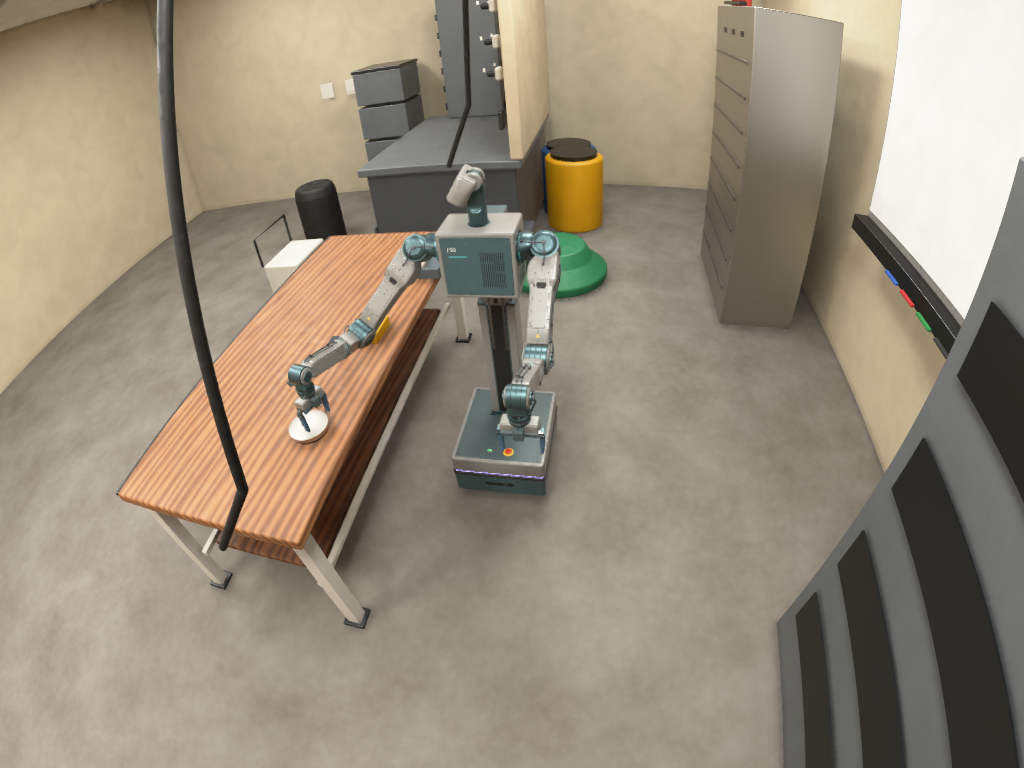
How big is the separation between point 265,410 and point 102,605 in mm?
1648

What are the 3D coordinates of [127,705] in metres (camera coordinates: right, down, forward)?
(-1.810, 1.514, 1.641)

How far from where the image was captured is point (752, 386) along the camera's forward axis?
117.39 inches

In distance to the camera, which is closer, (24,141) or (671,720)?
(671,720)

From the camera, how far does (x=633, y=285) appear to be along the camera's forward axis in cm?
394.4

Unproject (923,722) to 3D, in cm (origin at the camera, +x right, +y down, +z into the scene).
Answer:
(93.9, 77.2, 74.0)

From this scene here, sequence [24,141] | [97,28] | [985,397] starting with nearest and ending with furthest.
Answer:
[985,397] < [24,141] < [97,28]

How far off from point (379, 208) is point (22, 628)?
4.096 metres

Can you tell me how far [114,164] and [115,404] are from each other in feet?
12.778

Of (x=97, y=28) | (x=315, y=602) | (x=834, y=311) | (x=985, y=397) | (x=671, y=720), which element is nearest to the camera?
(x=985, y=397)

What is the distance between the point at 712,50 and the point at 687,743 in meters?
5.859

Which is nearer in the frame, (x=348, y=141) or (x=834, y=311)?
(x=834, y=311)

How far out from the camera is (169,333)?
4066 millimetres

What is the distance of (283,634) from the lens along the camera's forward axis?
78.61 inches

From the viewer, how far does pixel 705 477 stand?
2.508 meters

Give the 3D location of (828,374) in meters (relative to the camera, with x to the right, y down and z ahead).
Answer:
(2.090, -0.063, 3.002)

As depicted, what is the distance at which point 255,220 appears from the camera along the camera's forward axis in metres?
6.005

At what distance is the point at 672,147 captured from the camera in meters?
5.282

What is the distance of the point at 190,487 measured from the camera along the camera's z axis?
1.672 metres

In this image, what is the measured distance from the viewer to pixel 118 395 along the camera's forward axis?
3.433 meters

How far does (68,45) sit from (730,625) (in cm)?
819.3

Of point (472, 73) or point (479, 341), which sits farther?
point (472, 73)

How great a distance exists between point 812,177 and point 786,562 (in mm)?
2245
